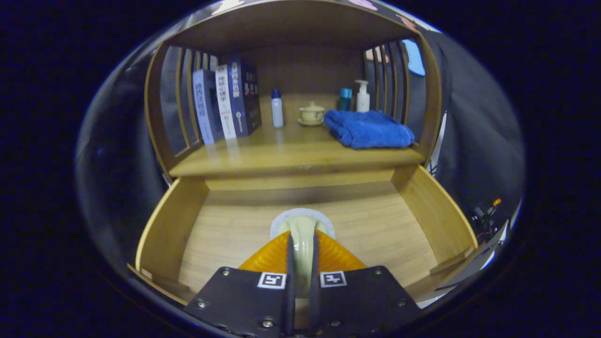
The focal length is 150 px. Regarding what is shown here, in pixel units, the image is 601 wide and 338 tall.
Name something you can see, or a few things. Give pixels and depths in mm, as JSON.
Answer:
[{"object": "folded blue towel", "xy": [368, 128], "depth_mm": 265}, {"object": "lidded teacup", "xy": [312, 114], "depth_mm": 413}, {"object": "small bottle", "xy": [277, 109], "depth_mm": 403}, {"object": "countertop", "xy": [263, 157], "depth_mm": 264}, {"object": "pale cup", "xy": [303, 234], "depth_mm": 135}, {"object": "pulled-out drawer", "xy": [179, 225], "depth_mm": 206}]

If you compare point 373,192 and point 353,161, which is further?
point 373,192

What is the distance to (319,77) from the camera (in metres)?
0.431

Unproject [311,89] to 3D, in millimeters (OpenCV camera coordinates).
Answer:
(28, -342, 456)

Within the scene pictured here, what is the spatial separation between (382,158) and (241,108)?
34.8cm

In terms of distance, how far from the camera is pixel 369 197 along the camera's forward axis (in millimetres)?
327

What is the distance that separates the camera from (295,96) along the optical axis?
0.466 metres

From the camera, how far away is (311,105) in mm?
418

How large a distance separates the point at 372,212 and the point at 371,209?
0.033ft

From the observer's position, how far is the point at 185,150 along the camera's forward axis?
27.8cm

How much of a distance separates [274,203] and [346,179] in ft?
0.587

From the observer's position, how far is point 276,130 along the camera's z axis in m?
0.412

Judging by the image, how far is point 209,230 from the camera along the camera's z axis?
0.816 feet

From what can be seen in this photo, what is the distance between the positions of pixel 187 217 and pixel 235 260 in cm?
14.9

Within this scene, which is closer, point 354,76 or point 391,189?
point 391,189

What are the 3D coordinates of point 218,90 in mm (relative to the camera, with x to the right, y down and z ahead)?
(-217, -249, 290)

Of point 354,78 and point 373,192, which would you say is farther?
point 354,78

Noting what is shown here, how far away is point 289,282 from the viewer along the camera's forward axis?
63 mm
